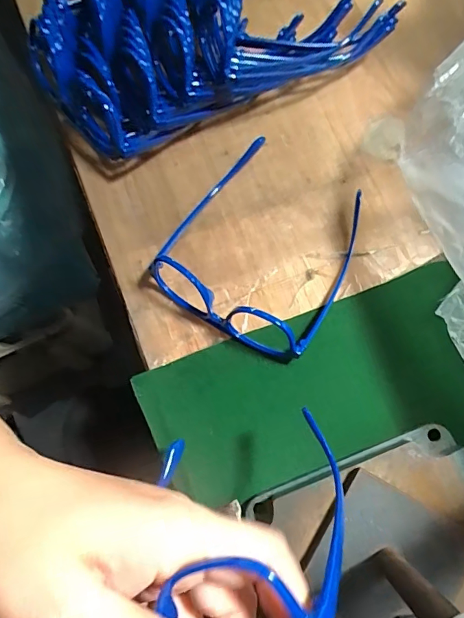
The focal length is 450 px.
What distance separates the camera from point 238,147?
1.211ft

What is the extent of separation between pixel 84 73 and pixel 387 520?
36.2 cm

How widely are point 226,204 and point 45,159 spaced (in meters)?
0.413

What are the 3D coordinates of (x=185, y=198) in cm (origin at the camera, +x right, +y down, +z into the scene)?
(-3.4, -8.2, 36.3)

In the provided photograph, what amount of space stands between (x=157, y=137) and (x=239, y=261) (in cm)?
11.0

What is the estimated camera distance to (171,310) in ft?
1.117

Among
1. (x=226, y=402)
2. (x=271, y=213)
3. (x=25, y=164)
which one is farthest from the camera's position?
(x=25, y=164)

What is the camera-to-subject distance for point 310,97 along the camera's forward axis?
383 mm

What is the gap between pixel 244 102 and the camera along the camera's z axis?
0.374 metres

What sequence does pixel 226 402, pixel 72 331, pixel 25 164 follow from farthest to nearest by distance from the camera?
pixel 72 331 → pixel 25 164 → pixel 226 402

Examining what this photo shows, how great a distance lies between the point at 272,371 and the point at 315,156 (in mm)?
173

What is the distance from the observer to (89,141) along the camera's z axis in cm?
38.5

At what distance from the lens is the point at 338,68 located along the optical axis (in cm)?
37.6

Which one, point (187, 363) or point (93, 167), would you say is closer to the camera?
point (187, 363)

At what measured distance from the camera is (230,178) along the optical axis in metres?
0.363

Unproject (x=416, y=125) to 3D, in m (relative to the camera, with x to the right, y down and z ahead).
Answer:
(0.115, -0.112, 0.281)

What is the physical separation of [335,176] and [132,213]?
159 millimetres

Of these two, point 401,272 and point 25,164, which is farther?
point 25,164

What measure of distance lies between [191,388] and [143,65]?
0.758ft

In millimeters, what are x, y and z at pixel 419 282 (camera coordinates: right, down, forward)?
(138, -19, 320)

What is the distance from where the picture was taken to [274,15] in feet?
1.399

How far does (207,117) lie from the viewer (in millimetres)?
372

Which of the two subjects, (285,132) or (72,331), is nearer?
(285,132)
